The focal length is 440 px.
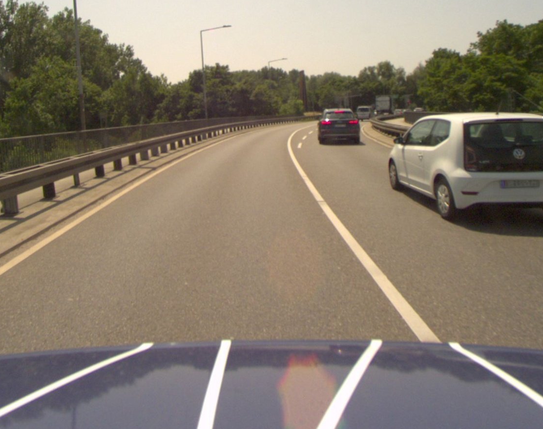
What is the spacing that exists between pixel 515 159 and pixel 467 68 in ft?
250

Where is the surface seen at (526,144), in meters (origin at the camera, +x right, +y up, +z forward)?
(2.65, 0.77, 4.94)

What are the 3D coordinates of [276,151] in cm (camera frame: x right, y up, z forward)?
(8, 268, 1882)

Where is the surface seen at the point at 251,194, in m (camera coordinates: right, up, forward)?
(-0.48, 0.42, 9.21)

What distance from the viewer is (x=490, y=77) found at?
67310mm

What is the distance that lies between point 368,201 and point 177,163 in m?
7.83

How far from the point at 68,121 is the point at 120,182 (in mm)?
60949

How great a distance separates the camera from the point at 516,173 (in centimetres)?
484

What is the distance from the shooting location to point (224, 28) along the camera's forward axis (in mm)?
34369

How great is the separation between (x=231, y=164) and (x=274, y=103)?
62.5 meters

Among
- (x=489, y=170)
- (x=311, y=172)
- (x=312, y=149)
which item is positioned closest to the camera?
(x=489, y=170)

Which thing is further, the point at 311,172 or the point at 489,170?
the point at 311,172

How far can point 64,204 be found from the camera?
26.1 feet

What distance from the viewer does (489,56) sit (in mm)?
70056

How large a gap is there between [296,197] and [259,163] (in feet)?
19.1

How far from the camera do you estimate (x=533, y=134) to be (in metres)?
4.95

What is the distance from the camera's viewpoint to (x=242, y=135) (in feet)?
98.8

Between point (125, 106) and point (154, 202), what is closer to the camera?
point (154, 202)

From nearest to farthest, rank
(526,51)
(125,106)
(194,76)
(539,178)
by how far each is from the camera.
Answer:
1. (539,178)
2. (194,76)
3. (125,106)
4. (526,51)

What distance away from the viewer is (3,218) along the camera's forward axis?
21.2ft

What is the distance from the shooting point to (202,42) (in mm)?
34901

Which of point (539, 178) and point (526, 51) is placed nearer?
point (539, 178)

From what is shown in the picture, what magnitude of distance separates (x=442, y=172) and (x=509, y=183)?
145 cm
